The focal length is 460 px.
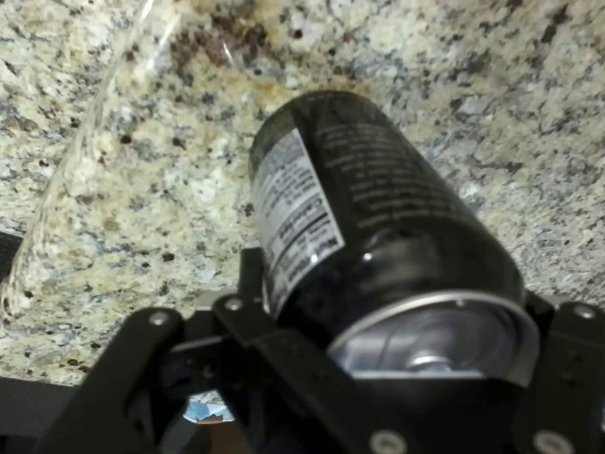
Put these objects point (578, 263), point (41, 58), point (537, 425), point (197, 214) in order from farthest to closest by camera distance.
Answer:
point (578, 263)
point (41, 58)
point (197, 214)
point (537, 425)

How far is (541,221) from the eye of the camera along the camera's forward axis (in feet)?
0.973

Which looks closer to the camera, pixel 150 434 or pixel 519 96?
pixel 150 434

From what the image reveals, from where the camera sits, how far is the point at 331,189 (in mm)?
133

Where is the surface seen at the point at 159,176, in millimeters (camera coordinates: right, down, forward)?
(-62, -22, 199)

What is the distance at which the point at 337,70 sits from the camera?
0.616ft

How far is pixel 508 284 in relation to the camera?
0.114 meters

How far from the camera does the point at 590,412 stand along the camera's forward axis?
79 millimetres

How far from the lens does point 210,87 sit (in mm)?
177

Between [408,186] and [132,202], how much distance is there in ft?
0.421

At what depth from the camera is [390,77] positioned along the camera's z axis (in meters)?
0.196

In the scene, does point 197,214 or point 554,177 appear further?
point 554,177

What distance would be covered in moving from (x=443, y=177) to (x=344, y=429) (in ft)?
0.641

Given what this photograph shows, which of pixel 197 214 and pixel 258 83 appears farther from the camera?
pixel 197 214

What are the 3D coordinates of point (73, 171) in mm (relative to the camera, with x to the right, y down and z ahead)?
(-98, -24, 192)

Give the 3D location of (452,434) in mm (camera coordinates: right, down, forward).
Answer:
(26, 37, 83)

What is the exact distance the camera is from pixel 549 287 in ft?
1.172

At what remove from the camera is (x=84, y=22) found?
10.01 inches

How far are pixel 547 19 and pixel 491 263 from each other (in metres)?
0.138

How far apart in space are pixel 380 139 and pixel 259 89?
0.058 metres

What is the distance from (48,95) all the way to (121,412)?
0.257 metres

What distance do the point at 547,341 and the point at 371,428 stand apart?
51 millimetres

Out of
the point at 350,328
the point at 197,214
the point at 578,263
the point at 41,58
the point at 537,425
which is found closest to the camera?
the point at 537,425
